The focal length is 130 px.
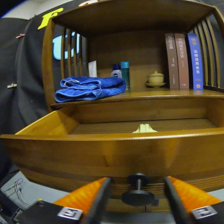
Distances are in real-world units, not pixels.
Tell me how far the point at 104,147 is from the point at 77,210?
7.7 centimetres

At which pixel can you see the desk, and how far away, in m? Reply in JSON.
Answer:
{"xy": [159, 93], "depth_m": 0.327}

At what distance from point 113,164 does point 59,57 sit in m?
1.111

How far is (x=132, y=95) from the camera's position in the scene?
1.193 ft

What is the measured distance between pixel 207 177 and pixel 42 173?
243 mm

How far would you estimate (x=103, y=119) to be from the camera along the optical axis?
0.474 meters

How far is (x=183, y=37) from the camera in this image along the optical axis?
376 millimetres

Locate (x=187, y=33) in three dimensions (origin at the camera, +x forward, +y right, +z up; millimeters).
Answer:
(358, 258, 362)

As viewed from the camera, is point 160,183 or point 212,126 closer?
point 160,183

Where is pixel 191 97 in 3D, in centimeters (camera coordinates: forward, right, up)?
(27.9, 19.3, 4.7)

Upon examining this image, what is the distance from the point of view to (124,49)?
0.594 metres

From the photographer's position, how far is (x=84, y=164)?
0.142 meters

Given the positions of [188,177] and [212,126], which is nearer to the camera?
[188,177]

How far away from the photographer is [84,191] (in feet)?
0.331

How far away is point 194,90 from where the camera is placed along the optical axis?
1.206 feet

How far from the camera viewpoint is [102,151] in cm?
13.1

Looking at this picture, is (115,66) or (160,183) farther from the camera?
(115,66)
